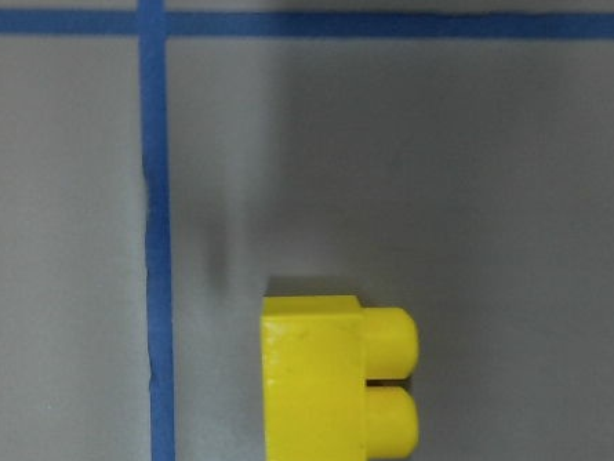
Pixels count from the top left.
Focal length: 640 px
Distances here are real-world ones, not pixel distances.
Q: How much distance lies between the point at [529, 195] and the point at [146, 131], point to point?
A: 14.7 centimetres
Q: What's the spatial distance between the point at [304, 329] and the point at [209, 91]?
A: 9.6 centimetres
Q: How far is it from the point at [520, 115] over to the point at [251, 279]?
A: 11.9 centimetres
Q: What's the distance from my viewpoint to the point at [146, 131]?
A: 24.2 centimetres
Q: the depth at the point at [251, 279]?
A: 25.0 centimetres
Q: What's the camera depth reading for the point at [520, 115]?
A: 24.4 centimetres
